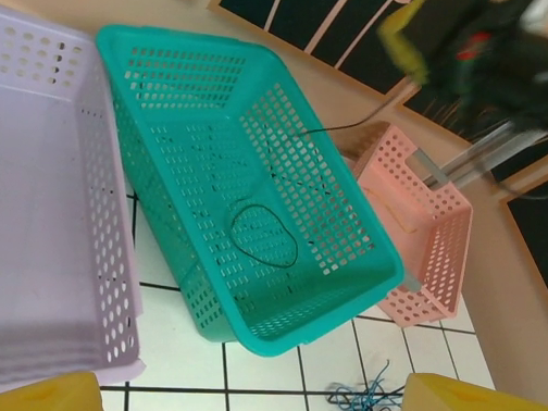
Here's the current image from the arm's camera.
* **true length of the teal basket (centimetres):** 35.2
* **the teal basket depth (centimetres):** 54.7
